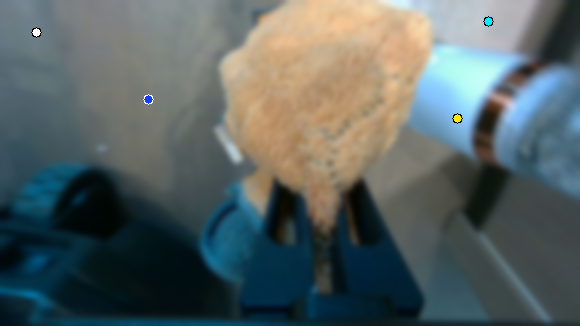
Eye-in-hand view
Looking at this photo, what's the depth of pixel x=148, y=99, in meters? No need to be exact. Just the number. 0.42
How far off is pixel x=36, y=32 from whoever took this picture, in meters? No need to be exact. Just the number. 0.39
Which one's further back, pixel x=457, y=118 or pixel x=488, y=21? pixel x=488, y=21
